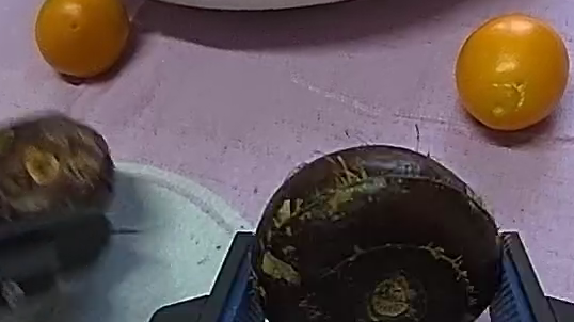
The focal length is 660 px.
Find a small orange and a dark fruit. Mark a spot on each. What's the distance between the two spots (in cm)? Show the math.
Small orange: pixel (514, 67), depth ≈ 18.9 cm
Dark fruit: pixel (378, 251), depth ≈ 9.9 cm
Gap across the image ≈ 5.0 cm
Depth gap = 18.9 - 9.9 = 9.0 cm
Total distance = √(gap across the image² + depth gap²) = √(5.0² + 9.0²) = 10.3 cm
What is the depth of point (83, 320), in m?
0.17
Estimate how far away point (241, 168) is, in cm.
20.1
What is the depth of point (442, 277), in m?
0.10
